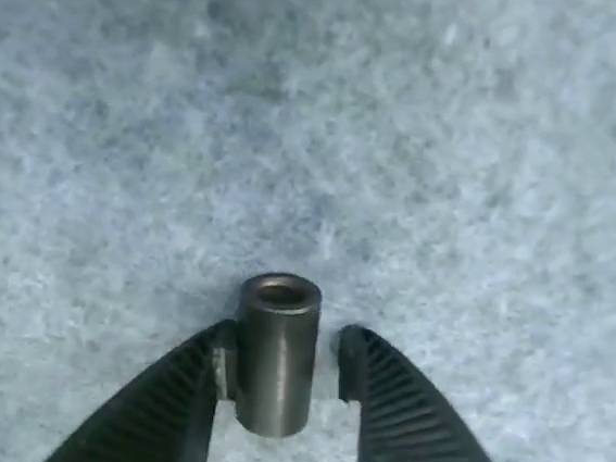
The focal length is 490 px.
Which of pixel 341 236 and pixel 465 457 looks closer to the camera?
pixel 465 457

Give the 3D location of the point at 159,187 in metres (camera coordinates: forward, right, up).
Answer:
(0.102, -0.031, 0.009)

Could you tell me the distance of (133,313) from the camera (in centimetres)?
11.3

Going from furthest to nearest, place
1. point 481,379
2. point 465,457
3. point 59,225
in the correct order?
point 481,379 → point 59,225 → point 465,457

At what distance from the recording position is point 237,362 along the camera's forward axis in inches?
4.24

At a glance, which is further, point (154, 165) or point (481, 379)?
point (481, 379)

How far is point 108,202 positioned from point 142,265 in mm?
16

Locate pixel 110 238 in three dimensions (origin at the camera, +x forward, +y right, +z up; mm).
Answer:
(106, -43, -2)

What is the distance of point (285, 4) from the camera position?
3.57 inches

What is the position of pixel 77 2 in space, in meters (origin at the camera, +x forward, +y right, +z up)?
(0.088, -0.042, 0.041)

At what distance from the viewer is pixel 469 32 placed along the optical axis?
0.094 metres

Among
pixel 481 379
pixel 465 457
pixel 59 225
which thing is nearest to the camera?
pixel 465 457

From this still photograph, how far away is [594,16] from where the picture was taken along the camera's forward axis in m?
0.095

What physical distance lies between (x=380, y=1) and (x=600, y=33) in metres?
0.042

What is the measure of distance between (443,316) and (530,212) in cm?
3.1

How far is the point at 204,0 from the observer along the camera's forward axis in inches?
3.52

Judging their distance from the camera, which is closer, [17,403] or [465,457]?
[465,457]

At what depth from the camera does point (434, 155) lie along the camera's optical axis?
10.3cm

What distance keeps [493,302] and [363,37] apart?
67 millimetres

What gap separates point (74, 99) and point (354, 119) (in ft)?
0.180

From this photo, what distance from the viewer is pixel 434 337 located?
4.76 inches

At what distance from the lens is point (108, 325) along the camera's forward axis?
0.114 meters

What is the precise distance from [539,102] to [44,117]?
98 mm
